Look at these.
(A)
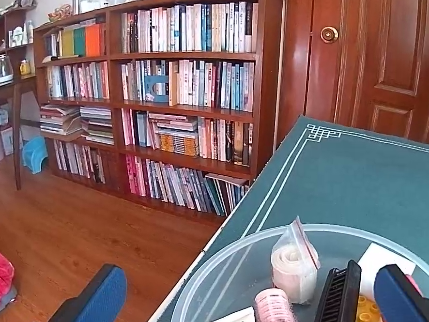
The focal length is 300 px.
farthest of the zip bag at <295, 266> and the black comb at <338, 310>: The zip bag.
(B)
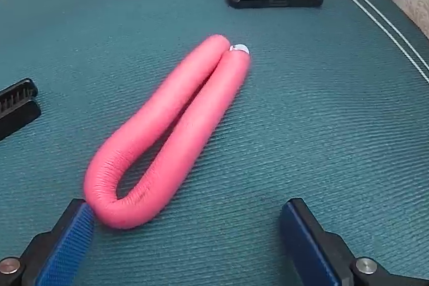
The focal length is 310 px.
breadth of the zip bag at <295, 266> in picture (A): 3.7 cm.
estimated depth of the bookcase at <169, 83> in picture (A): 128.4 cm.
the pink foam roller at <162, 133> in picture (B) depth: 14.5 cm.
